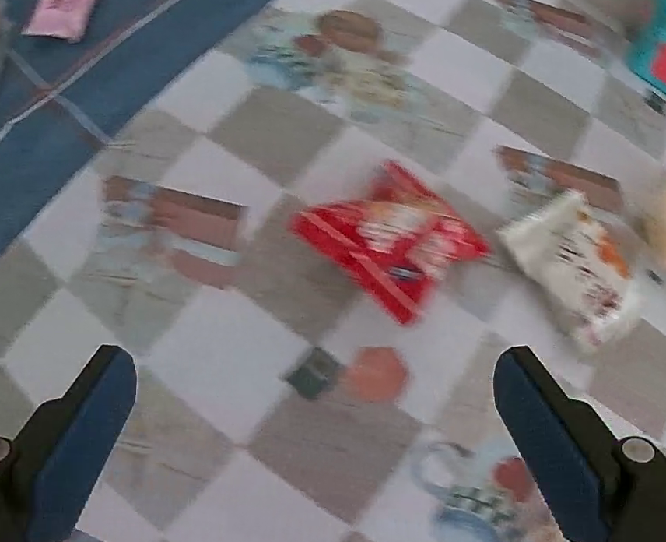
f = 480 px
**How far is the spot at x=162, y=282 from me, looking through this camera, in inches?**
9.6 in

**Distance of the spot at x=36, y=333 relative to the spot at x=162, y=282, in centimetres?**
8.1 cm

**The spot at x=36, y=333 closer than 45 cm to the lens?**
yes

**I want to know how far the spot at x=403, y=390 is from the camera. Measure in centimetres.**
23.0 cm

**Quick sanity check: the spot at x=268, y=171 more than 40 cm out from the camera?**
no

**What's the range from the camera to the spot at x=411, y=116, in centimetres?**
28.9 cm

